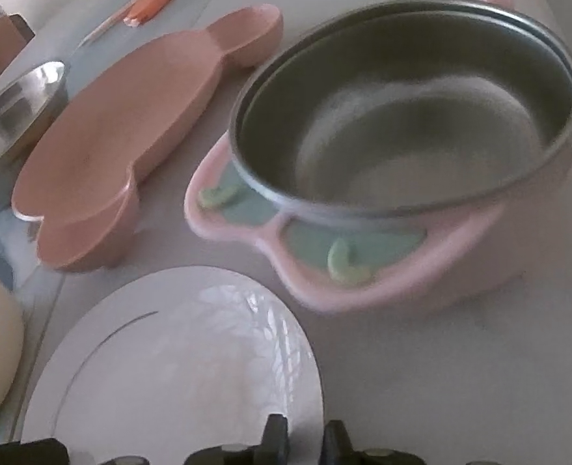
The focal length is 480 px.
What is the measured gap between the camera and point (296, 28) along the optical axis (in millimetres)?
365

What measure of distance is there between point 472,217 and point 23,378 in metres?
0.255

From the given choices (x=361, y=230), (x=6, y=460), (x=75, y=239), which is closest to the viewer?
(x=361, y=230)

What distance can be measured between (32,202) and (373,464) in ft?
1.004

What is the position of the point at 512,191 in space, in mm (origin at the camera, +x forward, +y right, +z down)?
(116, 58, -12)

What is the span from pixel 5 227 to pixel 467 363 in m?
0.367

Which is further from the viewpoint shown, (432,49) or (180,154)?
(180,154)

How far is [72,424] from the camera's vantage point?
188mm

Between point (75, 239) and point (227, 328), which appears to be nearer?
point (227, 328)

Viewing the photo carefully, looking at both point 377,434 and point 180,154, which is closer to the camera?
point 377,434

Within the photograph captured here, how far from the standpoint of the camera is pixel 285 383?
159 millimetres

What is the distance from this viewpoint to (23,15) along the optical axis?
3.989ft

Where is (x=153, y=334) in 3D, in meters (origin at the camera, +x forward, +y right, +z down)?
(0.199, -0.057, 0.042)

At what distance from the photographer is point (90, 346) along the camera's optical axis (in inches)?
8.12

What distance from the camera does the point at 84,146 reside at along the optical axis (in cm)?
36.1

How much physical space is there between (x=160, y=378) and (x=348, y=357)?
7.7 centimetres

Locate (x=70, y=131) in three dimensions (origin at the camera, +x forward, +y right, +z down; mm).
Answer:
(363, -174, -87)

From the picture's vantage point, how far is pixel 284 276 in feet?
0.437

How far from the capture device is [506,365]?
15.6 cm

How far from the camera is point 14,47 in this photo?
114.5 cm

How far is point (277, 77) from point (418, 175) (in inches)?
2.72

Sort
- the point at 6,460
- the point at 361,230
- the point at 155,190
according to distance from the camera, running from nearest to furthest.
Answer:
1. the point at 361,230
2. the point at 6,460
3. the point at 155,190

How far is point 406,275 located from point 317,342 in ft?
0.267
